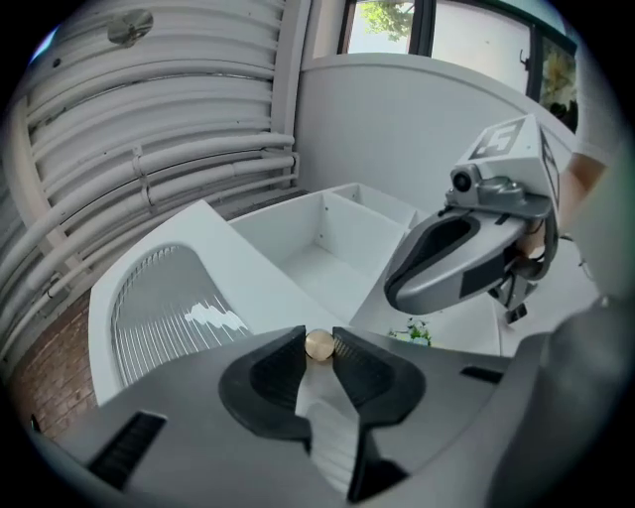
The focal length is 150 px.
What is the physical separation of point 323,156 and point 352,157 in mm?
264

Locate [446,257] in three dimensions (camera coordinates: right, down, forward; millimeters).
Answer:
(85, 3, 80)

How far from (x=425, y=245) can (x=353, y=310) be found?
0.136 metres

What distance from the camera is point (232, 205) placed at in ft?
3.388

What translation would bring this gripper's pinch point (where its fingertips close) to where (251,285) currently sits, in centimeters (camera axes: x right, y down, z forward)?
(-6.9, -2.3, 2.2)

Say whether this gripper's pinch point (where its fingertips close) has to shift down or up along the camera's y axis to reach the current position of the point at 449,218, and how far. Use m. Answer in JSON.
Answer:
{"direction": "up", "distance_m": 0.085}

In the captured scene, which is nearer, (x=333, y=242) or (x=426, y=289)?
(x=426, y=289)

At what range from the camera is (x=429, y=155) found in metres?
0.670

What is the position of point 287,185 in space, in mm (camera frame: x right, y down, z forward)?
(-296, -685, 1416)

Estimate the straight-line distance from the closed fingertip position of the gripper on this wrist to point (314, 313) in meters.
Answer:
0.016

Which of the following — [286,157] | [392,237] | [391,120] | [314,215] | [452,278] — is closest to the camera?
[452,278]

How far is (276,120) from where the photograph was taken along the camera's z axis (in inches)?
41.22

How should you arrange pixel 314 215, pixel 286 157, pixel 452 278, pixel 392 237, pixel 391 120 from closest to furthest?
1. pixel 452 278
2. pixel 392 237
3. pixel 314 215
4. pixel 391 120
5. pixel 286 157

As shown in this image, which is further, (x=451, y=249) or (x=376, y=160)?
(x=376, y=160)

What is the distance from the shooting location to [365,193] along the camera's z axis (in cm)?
73.0

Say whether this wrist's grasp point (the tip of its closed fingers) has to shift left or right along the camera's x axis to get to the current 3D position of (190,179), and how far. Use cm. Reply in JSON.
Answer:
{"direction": "left", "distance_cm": 67.1}

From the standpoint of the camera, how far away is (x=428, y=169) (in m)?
0.714

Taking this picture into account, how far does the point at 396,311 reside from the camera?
480 millimetres

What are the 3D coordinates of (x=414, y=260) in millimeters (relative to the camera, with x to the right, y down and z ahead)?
(76, 6, 105)

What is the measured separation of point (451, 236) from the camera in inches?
4.37

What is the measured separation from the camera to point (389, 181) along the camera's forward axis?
0.907 m

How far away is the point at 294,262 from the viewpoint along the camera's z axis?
0.597 metres

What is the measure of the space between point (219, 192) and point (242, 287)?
95.4 centimetres

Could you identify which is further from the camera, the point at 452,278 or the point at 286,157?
the point at 286,157

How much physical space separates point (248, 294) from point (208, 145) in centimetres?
90.5

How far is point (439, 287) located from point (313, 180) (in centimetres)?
141.5

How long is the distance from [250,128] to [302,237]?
1218 millimetres
